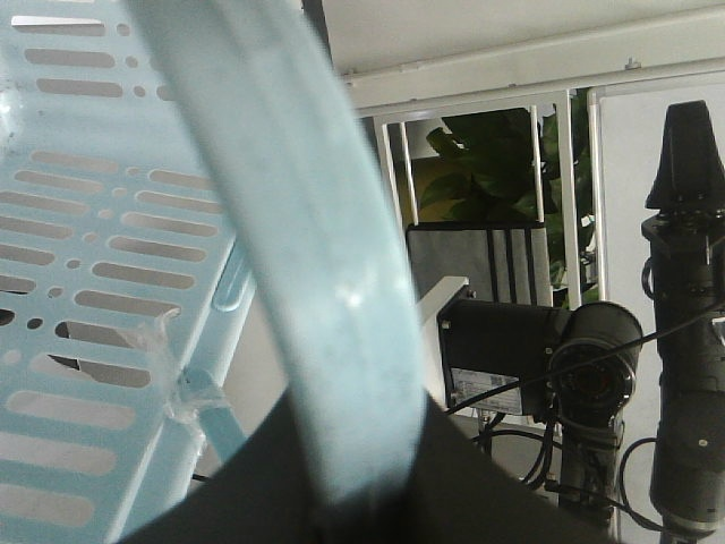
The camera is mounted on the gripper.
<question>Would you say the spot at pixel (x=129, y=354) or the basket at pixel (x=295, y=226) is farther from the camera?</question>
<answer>Probably the spot at pixel (x=129, y=354).</answer>
